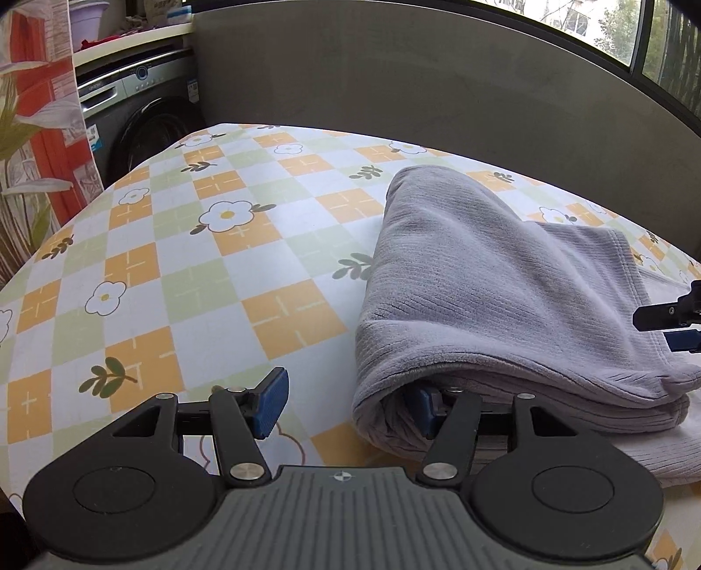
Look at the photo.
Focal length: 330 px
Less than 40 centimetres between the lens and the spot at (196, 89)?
No.
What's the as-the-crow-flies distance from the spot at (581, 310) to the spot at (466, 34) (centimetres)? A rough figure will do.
98 centimetres.
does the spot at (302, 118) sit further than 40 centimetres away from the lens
Yes.
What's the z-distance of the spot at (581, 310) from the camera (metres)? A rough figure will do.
0.15 metres.
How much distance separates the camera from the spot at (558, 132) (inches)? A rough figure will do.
32 inches.
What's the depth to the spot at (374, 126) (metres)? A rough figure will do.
0.99 metres.
